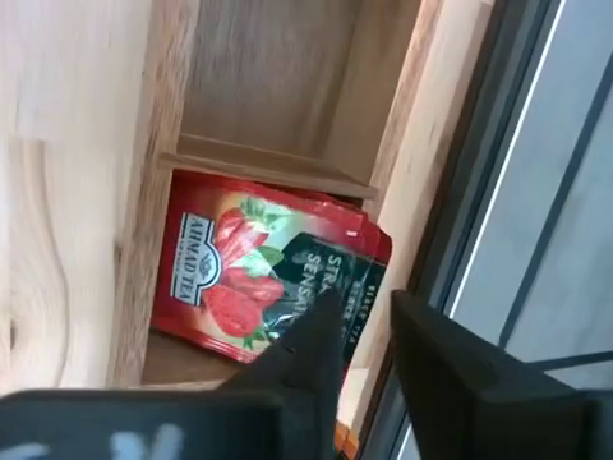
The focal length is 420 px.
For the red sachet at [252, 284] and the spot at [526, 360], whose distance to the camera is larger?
the spot at [526, 360]
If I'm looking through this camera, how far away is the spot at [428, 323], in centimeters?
8.2 cm
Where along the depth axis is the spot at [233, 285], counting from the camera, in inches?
5.5 in
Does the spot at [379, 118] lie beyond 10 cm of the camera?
yes
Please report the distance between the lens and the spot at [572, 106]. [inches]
55.1 in
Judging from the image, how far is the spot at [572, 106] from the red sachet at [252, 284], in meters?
1.639 m
